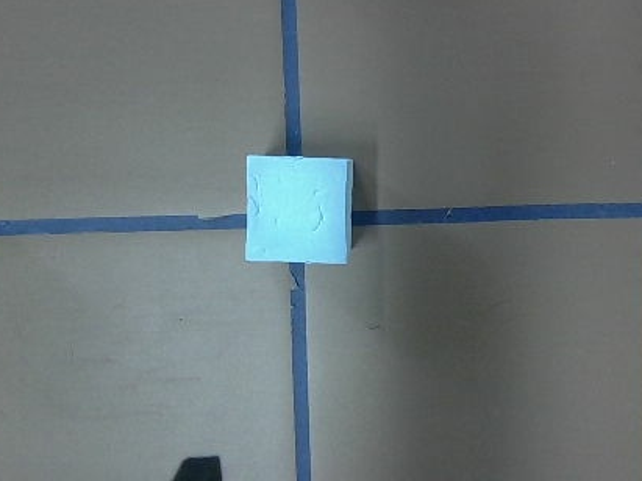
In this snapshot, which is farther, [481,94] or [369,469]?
[369,469]

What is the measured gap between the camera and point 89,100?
18.89 inches

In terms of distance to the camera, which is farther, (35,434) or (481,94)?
(35,434)

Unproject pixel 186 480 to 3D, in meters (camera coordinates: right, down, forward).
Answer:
(-0.025, 0.044, 0.138)

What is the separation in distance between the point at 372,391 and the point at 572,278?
0.502ft

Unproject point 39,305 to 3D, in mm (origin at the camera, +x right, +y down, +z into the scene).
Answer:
(-185, 43, 500)

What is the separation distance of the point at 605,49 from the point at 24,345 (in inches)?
16.90

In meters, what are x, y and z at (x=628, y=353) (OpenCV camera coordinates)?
(0.205, 0.076, 0.473)

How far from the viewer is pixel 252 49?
467 millimetres

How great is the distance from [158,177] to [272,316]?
0.118 m

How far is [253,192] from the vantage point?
0.419 m

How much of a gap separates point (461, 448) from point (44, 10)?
0.397 metres

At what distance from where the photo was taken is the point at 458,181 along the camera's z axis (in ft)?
1.534

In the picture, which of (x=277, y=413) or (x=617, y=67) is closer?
(x=617, y=67)

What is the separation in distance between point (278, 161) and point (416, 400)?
0.625 ft

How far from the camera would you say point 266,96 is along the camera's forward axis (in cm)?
47.0

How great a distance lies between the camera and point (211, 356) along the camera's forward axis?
0.495 meters

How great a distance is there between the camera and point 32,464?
51.5 cm

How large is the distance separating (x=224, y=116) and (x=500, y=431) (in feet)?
0.916

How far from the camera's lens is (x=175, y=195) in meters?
0.483

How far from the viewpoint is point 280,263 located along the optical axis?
484 millimetres
